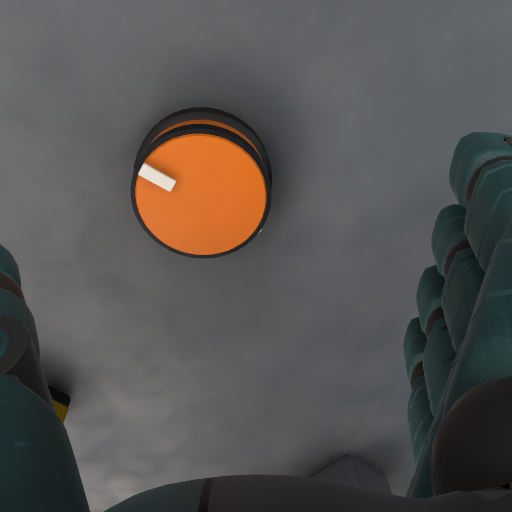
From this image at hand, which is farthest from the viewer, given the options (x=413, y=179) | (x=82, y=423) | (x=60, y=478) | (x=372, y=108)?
(x=82, y=423)

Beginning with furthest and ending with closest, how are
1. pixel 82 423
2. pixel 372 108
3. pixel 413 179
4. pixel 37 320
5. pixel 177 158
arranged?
1. pixel 82 423
2. pixel 37 320
3. pixel 413 179
4. pixel 372 108
5. pixel 177 158

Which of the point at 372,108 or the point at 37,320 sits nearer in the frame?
the point at 372,108

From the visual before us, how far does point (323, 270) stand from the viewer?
25.5 centimetres

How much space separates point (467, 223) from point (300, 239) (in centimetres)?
12.1

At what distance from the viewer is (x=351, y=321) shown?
277mm

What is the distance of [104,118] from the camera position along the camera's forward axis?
0.662ft

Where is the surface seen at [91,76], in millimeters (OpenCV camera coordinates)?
(-74, -81, 192)

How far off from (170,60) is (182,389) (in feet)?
0.692

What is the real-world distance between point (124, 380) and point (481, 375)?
0.270 m

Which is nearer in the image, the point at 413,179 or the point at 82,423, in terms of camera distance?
the point at 413,179

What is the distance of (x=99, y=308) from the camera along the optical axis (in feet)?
0.847

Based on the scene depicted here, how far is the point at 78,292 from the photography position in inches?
9.89

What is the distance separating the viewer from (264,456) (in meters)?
0.344

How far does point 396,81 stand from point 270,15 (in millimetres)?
66

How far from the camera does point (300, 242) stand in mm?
244

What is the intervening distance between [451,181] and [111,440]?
296 mm

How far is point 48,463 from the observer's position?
0.086 meters

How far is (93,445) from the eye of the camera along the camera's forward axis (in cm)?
32.3

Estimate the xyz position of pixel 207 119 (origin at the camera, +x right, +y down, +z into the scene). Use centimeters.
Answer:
(-2.2, -6.2, 19.3)

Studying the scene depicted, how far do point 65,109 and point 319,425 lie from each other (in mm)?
274

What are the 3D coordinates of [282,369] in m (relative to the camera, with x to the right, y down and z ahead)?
(0.018, 0.078, 0.295)

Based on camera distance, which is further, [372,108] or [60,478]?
[372,108]
